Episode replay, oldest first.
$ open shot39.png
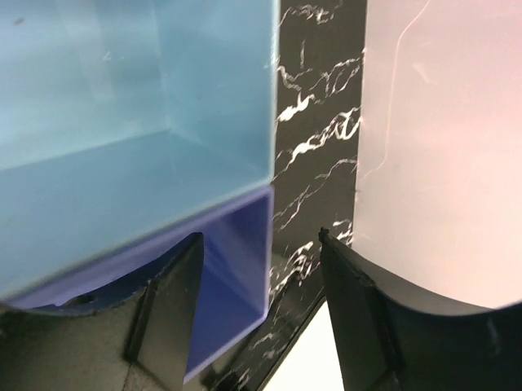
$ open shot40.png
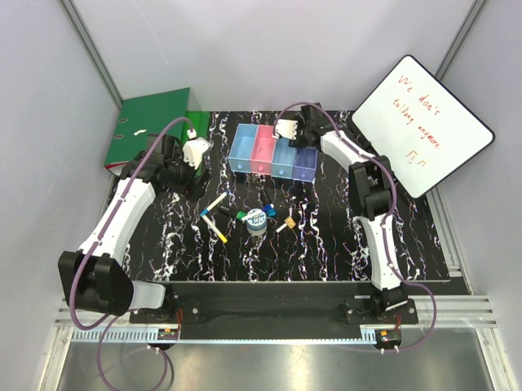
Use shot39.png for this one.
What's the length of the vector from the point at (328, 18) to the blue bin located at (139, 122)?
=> 14.3 cm
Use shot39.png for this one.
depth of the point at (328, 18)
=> 20.6 cm
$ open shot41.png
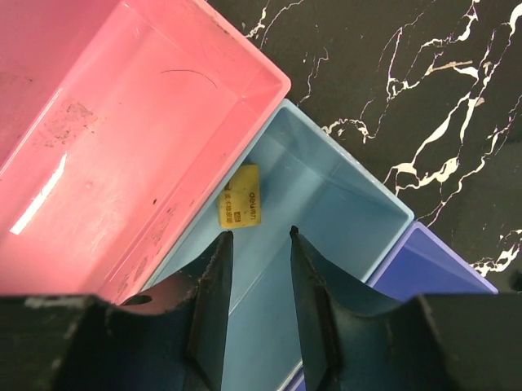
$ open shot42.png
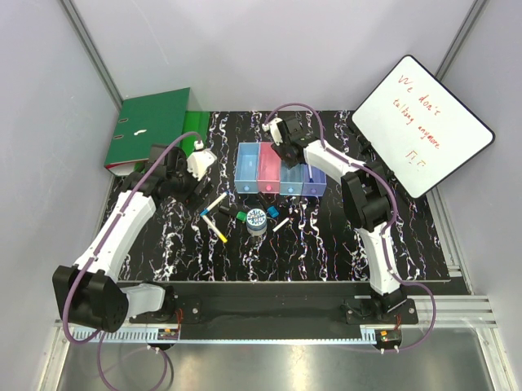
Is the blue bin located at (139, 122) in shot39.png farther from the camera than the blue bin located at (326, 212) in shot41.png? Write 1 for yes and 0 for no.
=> 0
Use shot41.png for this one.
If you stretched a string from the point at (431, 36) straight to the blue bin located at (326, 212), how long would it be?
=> 12.5 cm
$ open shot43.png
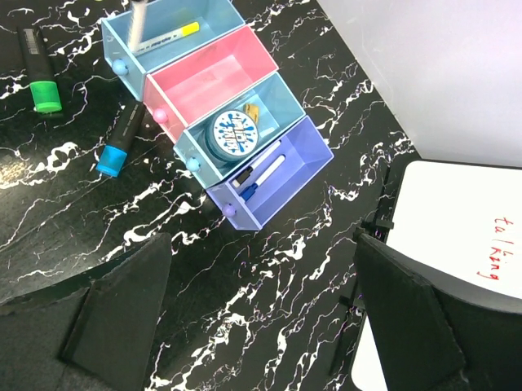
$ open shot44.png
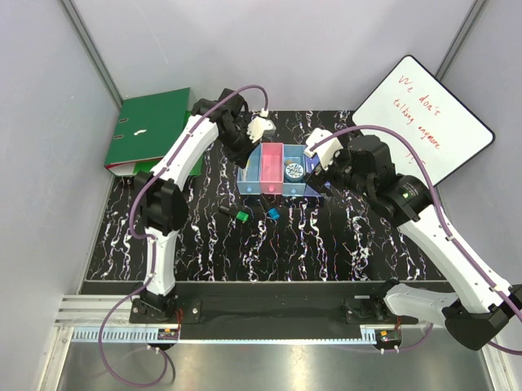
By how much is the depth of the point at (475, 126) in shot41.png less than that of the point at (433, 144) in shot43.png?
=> 41.5 cm
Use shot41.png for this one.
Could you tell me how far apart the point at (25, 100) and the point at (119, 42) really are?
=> 4.7 cm
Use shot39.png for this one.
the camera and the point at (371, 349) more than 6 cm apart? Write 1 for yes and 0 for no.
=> 1
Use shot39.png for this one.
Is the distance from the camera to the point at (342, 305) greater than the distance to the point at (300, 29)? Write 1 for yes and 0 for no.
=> 0
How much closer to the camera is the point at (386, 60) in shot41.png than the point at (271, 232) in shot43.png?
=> 30.3 cm
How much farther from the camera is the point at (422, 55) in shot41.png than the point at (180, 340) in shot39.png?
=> 8.3 cm
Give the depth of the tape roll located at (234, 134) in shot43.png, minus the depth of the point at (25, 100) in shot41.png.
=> 28.4 cm
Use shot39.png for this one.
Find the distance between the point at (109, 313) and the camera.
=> 6.2 cm
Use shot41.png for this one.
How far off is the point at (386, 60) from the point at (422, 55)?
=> 2.6 cm
